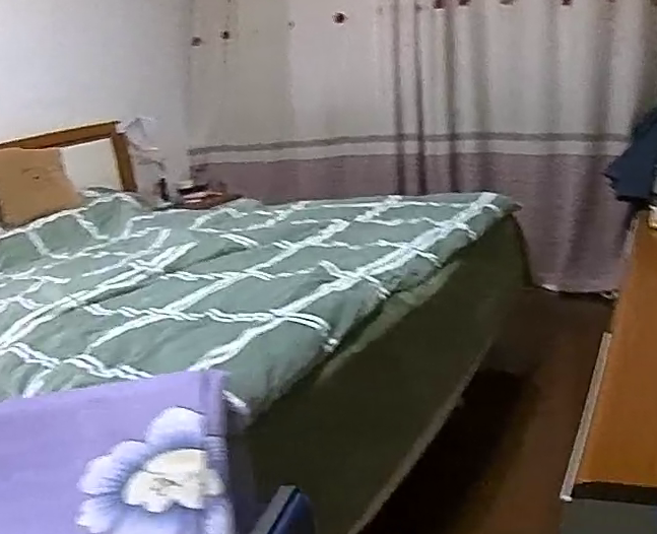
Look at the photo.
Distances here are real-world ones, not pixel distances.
The distance of the spot at 488,501 from the spot at 39,151 is about 2.4 meters.
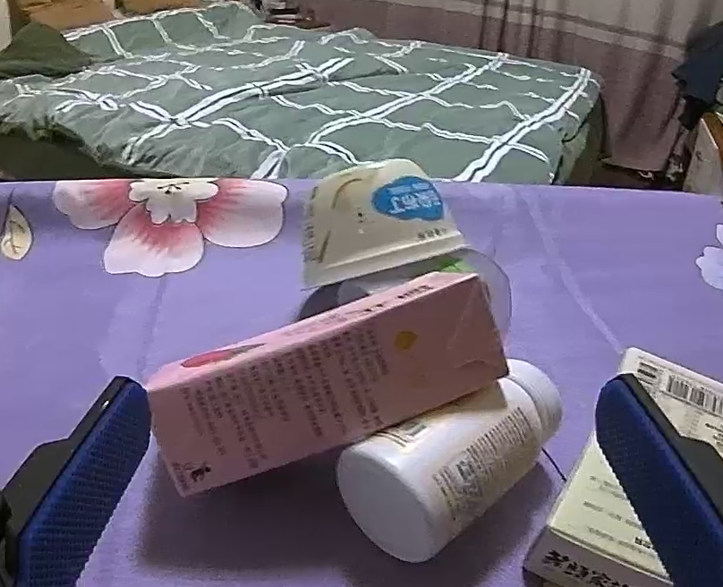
The distance of the spot at 190,384 from the spot at 460,82 is about 1.6 meters.
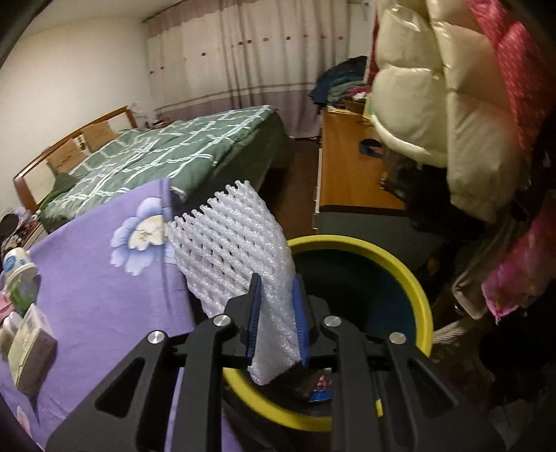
The distance of the spot at 281,105 from the spot at 100,149 is about 2.3 meters.
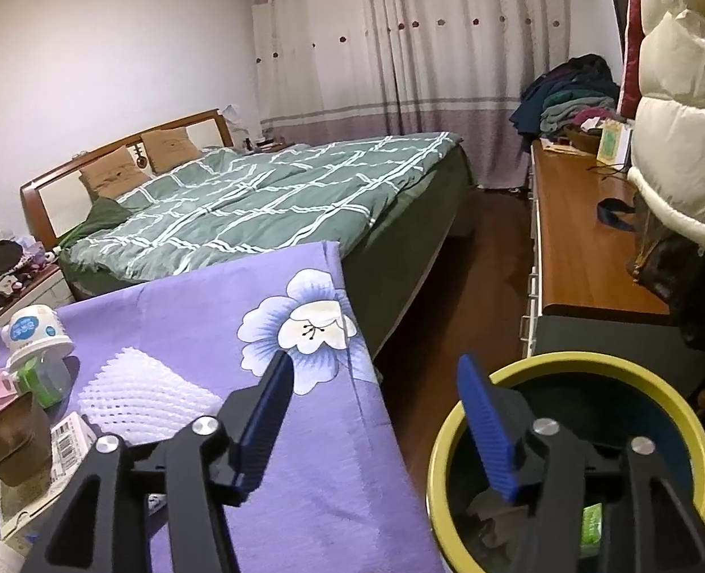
The distance of the spot at 309,266 from the spot at 460,85 is about 2.7 meters.
